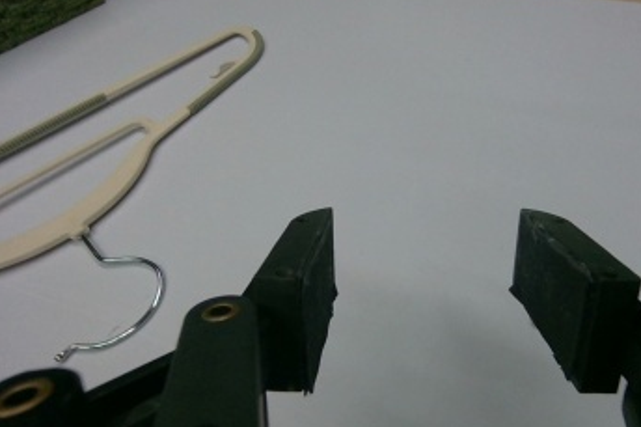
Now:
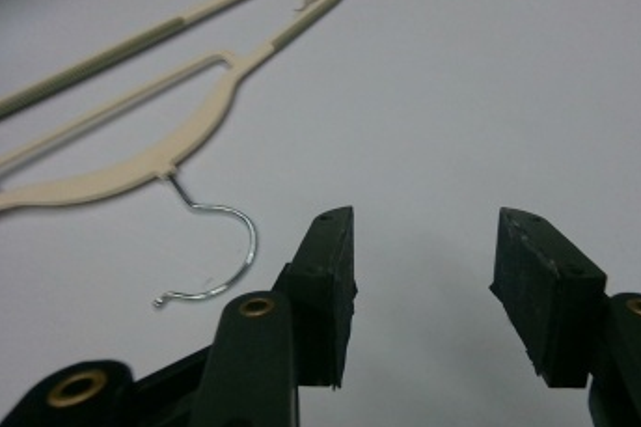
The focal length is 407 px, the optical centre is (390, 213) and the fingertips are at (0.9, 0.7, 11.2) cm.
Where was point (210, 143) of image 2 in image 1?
[125, 203]
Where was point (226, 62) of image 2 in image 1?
[144, 128]
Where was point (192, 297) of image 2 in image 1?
[98, 345]
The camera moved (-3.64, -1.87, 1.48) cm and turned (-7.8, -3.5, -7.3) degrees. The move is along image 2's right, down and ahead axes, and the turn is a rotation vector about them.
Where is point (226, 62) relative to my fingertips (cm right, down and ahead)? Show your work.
Same point in image 1: (144, 128)
Lens distortion: small
Corrected for the turn = (144, 128) rotated by (7.8, 3.5, 7.3) degrees = (183, 42)
Shift in x = 183 - 226 = -43 px
Pixels from centre = 183 - 390 = -207 px
Depth = (focal length · move right - pixels from centre · move ahead) / shift = (407 · (-3.64) - (-207) · 1.48) / (-43) = (-1481.48 - (-306.36)) / (-43) = -1175.12 / (-43) = 27.3 cm
Right of the camera ≈ -11.1 cm
Down from the camera ≈ -10.2 cm
From the fingertips = (right, down, depth) - fingertips = (-11.1, -10.2, 27.3) - (0.9, 0.7, 11.2) = (-12.0, -10.9, 16.1) cm
Between the fingers? no
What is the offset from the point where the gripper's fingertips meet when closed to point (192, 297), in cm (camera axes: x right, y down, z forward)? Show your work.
Same point in image 1: (98, 345)
Lens distortion: small
Corrected for the turn = (98, 345) rotated by (7.8, 3.5, 7.3) degrees = (131, 249)
Shift in x = 131 - 192 = -61 px
Pixels from centre = 131 - 390 = -259 px
Depth = (focal length · move right - pixels from centre · move ahead) / shift = (407 · (-3.64) - (-259) · 1.48) / (-61) = (-1481.48 - (-383.32)) / (-61) = -1098.16 / (-61) = 18.0 cm
Right of the camera = (x - centre x) · depth / focal length = (192 - 390) · 18.0 / 407 = -8.8 cm
Down from the camera = (y - centre y) · depth / focal length = (297 - 213) · 18.0 / 407 = 3.7 cm
From the fingertips = (right, down, depth) - fingertips = (-8.8, 3.7, 18.0) - (0.9, 0.7, 11.2) = (-9.7, 3.0, 6.8) cm
Between the fingers? no
